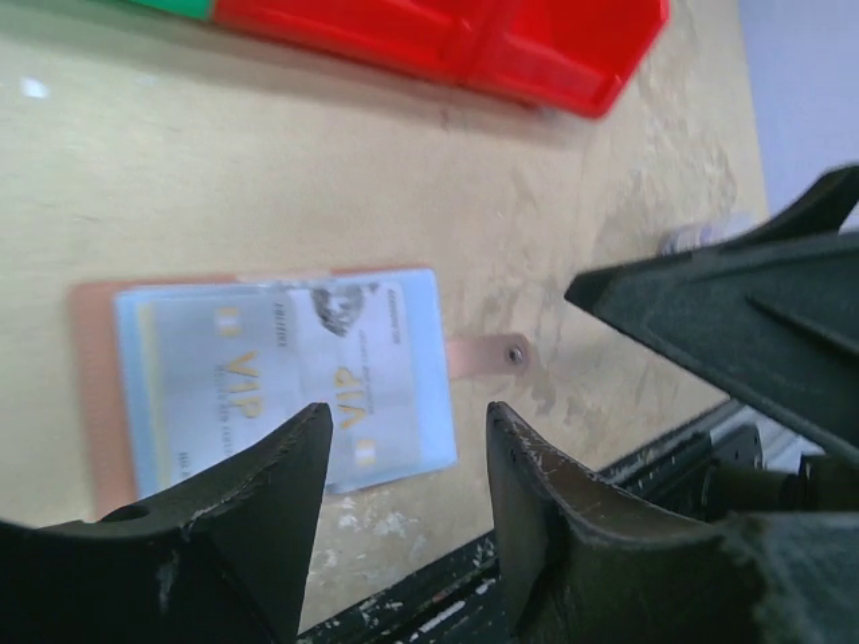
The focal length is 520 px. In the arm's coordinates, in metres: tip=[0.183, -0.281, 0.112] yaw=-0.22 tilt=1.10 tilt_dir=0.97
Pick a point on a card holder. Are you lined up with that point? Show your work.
Card holder: at (275, 376)
Where the gripper would land, going straight down: (282, 409)
Gap right in the image ≈ -0.008 m
Gap up in the image ≈ 0.014 m
Image right, in the arm's axes = (cos(yaw), sin(yaw)) = (cos(-0.22), sin(-0.22)) = (0.976, -0.218)
Image up, in the arm's axes = (-sin(yaw), cos(yaw)) = (0.218, 0.976)
Move = gap right × image right + gap up × image up = -0.008 × (0.976, -0.218) + 0.014 × (0.218, 0.976) = (-0.005, 0.015) m
New position = tip + move = (0.183, -0.281) + (-0.005, 0.015) = (0.178, -0.266) m
Distance to move = √((-0.005)² + 0.015²) = 0.016 m
Lined up (within 0.02 m)? 0.016 < 0.02, so yes
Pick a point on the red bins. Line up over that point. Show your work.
Red bins: at (444, 34)
Where the gripper would land, going straight down: (282, 409)
Gap right in the image ≈ 0.050 m
Gap up in the image ≈ 0.172 m
Image right, in the arm's axes = (cos(yaw), sin(yaw)) = (cos(-0.22), sin(-0.22)) = (0.976, -0.218)
Image up, in the arm's axes = (-sin(yaw), cos(yaw)) = (0.218, 0.976)
Move = gap right × image right + gap up × image up = 0.050 × (0.976, -0.218) + 0.172 × (0.218, 0.976) = (0.086, 0.157) m
New position = tip + move = (0.183, -0.281) + (0.086, 0.157) = (0.269, -0.124) m
Distance to move = √(0.086² + 0.157²) = 0.179 m
Lined up before moving (within 0.02 m)? 0.179 ≥ 0.02, so no
